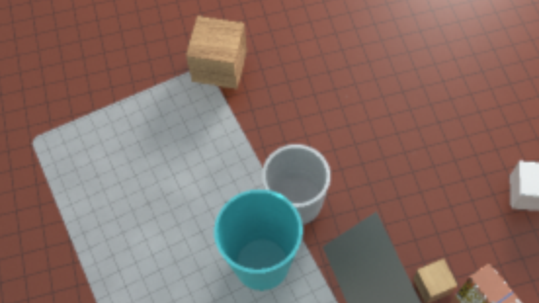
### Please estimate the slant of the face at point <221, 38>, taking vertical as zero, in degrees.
90

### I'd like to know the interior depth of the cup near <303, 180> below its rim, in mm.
59

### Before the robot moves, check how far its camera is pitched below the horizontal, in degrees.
64

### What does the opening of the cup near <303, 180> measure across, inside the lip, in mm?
60

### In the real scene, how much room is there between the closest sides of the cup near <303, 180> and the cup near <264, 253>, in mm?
9

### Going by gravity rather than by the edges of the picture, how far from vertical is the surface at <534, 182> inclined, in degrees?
90

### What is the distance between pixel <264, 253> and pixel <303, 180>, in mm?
89

